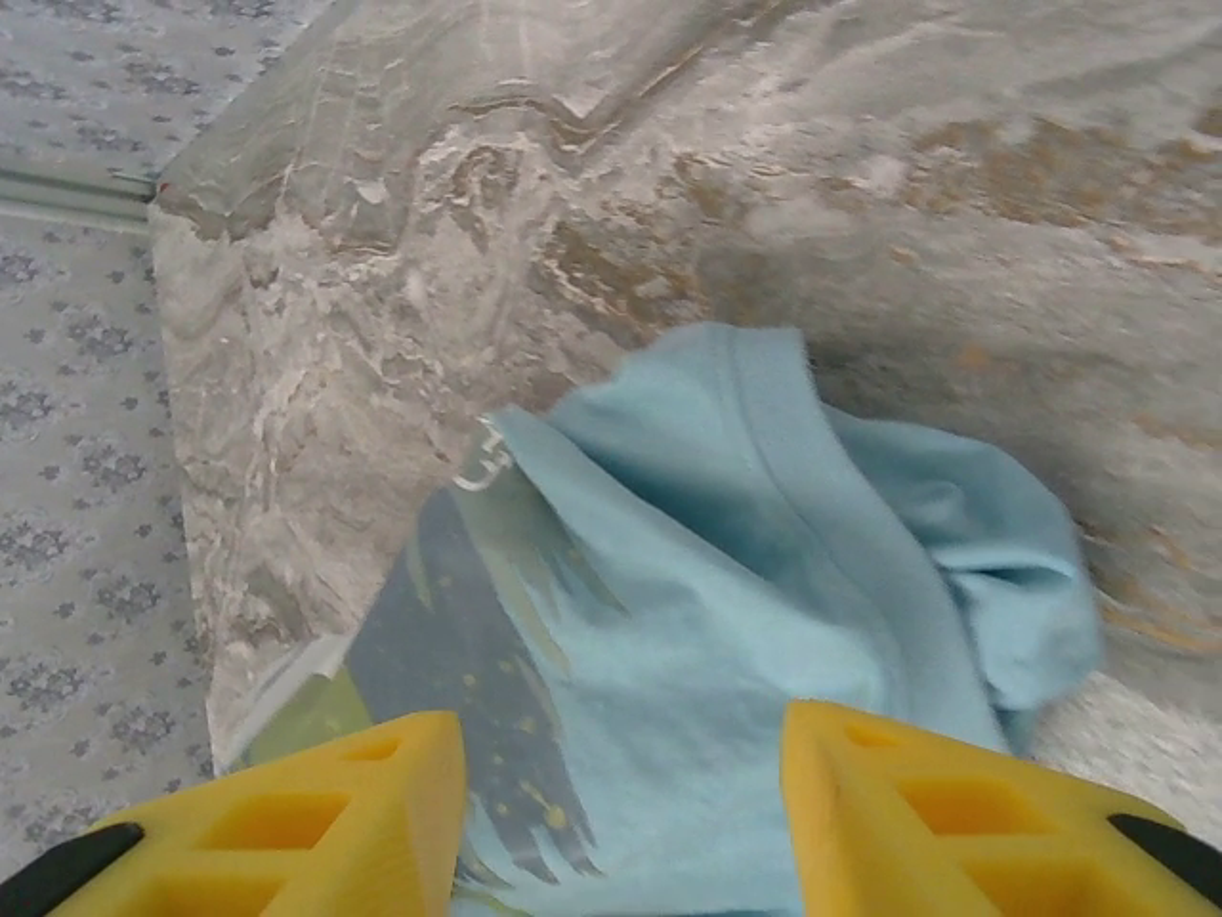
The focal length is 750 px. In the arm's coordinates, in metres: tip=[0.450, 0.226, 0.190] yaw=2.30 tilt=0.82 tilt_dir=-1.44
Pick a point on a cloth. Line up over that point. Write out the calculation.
Cloth: pixel (684, 553)
Spot straight below the gripper: (919, 601)
Error right in the picture ≈ -0.048 m
Error up in the picture ≈ 0.011 m
Picture right, in the arm's axes = (cos(yaw), sin(yaw)) = (cos(2.30), sin(2.30)) = (-0.666, 0.746)
Picture up, in the arm's axes = (-sin(yaw), cos(yaw)) = (-0.746, -0.666)
Move = error right · picture right + error up · picture up = -0.048 · (-0.666, 0.746) + 0.011 · (-0.746, -0.666) = (0.024, -0.043) m
New position = tip + move = (0.450, 0.226) + (0.024, -0.043) = (0.474, 0.183) m
Length of the move = √(0.024² + (-0.043)²) = 0.049 m
Lined up before the move (within 0.02 m)? 0.049 ≥ 0.02, so no
